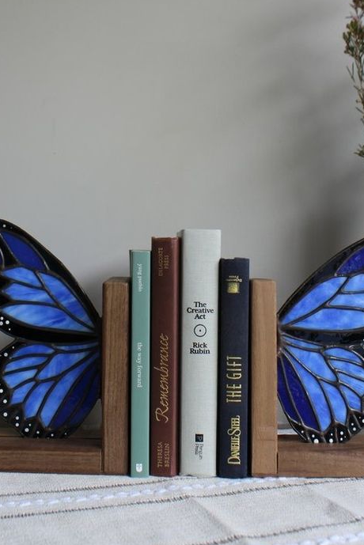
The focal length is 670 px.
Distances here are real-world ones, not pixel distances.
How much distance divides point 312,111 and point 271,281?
39 centimetres

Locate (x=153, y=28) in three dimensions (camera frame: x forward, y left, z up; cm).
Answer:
(109, 5, 41)

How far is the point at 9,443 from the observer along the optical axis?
88 centimetres

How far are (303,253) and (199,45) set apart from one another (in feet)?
1.28

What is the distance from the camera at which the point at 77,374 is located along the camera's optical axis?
2.93ft

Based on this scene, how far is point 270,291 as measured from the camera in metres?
0.86

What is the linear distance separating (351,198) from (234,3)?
384 mm

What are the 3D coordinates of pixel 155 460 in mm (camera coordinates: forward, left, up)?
(864, 34, -235)

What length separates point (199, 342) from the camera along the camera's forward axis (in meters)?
0.86

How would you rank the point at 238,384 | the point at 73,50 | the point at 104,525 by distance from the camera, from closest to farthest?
the point at 104,525 < the point at 238,384 < the point at 73,50

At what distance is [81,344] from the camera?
89 centimetres

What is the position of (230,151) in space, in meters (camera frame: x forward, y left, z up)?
(1.10, -0.08, 0.20)

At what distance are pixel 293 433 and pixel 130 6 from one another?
0.73 meters

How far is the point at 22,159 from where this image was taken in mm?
1089

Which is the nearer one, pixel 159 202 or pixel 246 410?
pixel 246 410

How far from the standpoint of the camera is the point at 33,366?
2.89 ft

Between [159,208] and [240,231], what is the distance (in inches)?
5.5

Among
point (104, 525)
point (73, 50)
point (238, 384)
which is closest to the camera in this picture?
point (104, 525)

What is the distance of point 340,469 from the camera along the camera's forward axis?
861mm

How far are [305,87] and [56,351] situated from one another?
0.60 metres

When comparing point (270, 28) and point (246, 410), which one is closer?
point (246, 410)

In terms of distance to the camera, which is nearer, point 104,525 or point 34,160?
point 104,525

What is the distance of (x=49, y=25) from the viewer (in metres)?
1.08
